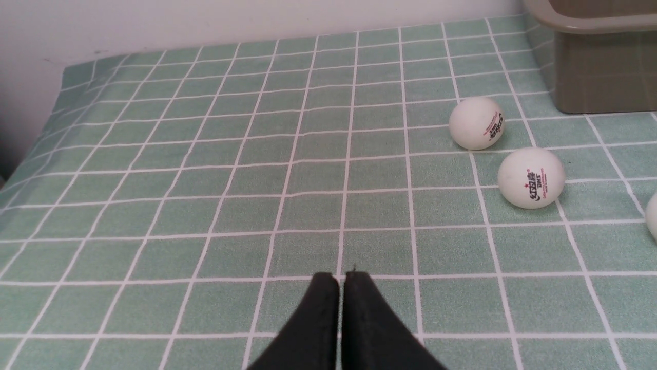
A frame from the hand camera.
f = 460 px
- Which is the more distant of the point at (203, 21) and the point at (495, 301)?
- the point at (203, 21)
- depth of the point at (252, 79)
- 54.8 centimeters
- Let me know the depth of the point at (607, 20).
- 33.7 centimeters
- Estimate the real-world distance between the point at (203, 21) and the point at (495, 301).
- 51.4 centimeters
- So how far away from us is the point at (444, 335) in this picture?
- 27.8 centimeters
- What is the distance between the camera and the point at (27, 145)?
- 80.1 centimeters
- Find the depth of the point at (323, 115).
- 47.2 centimeters
- I want to know how far the point at (444, 335) is from the point at (607, 20).
- 25.5 centimeters
